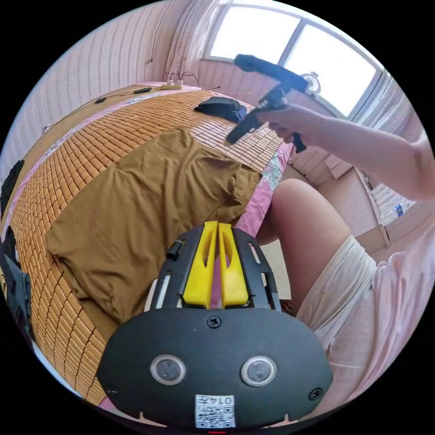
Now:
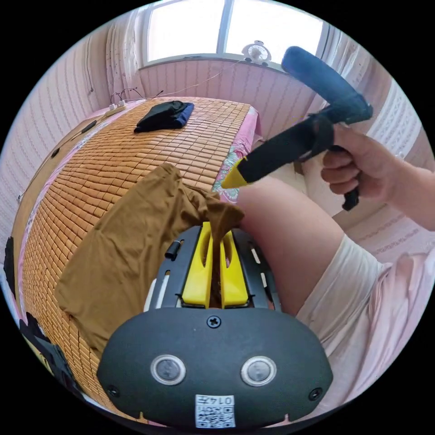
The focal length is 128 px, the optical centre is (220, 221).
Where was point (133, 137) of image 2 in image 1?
[193, 113]
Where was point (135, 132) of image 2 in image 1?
[195, 110]
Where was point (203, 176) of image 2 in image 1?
[254, 164]
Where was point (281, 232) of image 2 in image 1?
[311, 217]
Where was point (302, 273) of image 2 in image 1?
[324, 248]
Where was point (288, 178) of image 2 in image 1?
hidden
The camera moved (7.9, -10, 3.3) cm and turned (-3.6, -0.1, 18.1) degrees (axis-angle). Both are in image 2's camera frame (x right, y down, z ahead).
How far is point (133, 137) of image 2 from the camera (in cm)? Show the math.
In image 1: (193, 113)
Lens distortion: too large to triangulate
Depth by eye ≈ 36.2 cm
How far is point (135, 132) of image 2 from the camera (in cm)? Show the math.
In image 1: (195, 110)
Lens distortion: too large to triangulate
Depth by eye ≈ 37.6 cm
